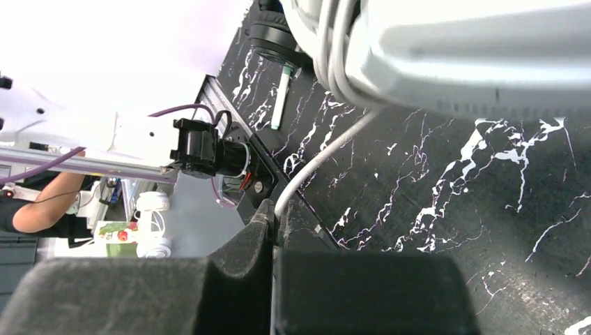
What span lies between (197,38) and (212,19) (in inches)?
2.07

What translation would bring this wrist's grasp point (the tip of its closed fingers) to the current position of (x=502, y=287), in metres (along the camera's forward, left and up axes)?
(0.096, -0.177, -0.078)

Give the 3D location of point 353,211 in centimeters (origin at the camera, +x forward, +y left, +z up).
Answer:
(36.8, -7.0, -4.9)

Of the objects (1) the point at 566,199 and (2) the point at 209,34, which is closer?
(1) the point at 566,199

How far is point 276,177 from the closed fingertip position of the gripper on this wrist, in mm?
341

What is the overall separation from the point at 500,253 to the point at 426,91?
223mm

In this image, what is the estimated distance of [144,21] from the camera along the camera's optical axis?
0.61 meters

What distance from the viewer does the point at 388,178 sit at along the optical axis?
339 mm

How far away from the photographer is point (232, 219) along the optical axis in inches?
22.55

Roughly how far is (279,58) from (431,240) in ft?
1.00

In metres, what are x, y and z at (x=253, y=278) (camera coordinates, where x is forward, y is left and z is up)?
(0.048, 0.007, -0.017)

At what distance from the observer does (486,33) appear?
77 mm

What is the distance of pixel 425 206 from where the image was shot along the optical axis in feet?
0.99

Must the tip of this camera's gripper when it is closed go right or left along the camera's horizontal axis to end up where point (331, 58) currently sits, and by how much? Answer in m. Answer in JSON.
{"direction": "right", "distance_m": 0.022}

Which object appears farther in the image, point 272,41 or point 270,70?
point 270,70

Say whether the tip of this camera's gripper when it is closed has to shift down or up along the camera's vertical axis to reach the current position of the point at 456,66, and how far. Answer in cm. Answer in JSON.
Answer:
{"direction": "up", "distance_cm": 4.7}

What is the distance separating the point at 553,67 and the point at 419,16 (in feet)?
0.12

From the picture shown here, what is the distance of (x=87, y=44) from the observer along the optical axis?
1.921ft

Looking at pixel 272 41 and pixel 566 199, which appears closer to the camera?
pixel 566 199

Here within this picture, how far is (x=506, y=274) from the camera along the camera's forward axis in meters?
0.24

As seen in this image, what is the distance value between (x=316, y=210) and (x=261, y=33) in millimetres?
250

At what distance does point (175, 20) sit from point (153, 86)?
0.513 ft

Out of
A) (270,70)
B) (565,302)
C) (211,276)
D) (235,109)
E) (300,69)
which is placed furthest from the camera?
(235,109)

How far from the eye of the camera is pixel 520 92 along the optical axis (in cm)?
8.0

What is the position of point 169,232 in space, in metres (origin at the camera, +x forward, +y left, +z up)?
(0.799, 0.337, -0.163)

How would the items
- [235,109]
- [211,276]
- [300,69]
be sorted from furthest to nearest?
[235,109]
[300,69]
[211,276]

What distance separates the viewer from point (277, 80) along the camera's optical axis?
531 millimetres
